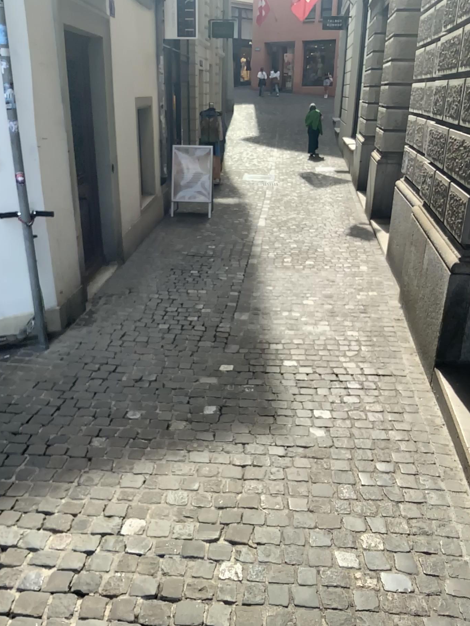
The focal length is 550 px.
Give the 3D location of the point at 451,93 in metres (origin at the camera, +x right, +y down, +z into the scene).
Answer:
(1.47, -1.49, 3.74)

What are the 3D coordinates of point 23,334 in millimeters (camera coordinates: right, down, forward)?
(-1528, 154, 3955)

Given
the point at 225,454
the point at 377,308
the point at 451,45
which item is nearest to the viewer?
the point at 225,454

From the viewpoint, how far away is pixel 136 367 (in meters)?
3.73

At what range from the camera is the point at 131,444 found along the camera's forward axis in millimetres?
2828

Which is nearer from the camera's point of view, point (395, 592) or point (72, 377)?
point (395, 592)

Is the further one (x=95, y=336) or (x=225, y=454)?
(x=95, y=336)

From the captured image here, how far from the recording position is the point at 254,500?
2.41 m

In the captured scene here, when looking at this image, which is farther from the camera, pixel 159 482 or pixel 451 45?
pixel 451 45

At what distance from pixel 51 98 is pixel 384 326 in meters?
3.08

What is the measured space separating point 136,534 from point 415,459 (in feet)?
4.65

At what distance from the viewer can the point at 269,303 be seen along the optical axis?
4.99 metres

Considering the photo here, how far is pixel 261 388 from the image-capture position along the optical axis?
350cm

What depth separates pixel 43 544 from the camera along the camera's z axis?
2.11 m

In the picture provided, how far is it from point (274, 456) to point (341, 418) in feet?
1.88

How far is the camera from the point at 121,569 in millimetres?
2009

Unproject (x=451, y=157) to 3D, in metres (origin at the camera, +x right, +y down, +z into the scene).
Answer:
(1.47, -1.06, 3.74)

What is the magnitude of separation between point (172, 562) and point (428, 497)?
118 cm

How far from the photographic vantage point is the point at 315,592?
6.38 feet

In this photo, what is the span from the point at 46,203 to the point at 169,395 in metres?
1.62

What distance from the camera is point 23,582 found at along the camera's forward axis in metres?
1.95

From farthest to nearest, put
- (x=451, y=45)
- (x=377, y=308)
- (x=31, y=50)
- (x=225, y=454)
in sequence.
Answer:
(x=377, y=308)
(x=451, y=45)
(x=31, y=50)
(x=225, y=454)

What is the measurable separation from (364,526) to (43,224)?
2821 millimetres
